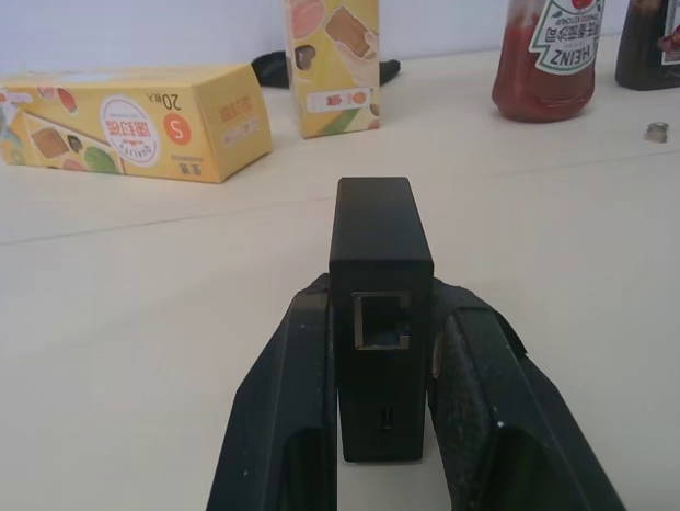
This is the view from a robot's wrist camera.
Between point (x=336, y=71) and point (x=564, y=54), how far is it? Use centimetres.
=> Around 15.3 cm.
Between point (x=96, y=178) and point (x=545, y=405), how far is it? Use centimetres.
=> Around 32.5 cm.
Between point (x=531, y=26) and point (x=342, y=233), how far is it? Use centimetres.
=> Around 27.1 cm.
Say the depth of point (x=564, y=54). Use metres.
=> Around 0.282 m.
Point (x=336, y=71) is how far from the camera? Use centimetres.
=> Around 30.5 cm.
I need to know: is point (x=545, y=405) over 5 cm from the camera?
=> Yes.
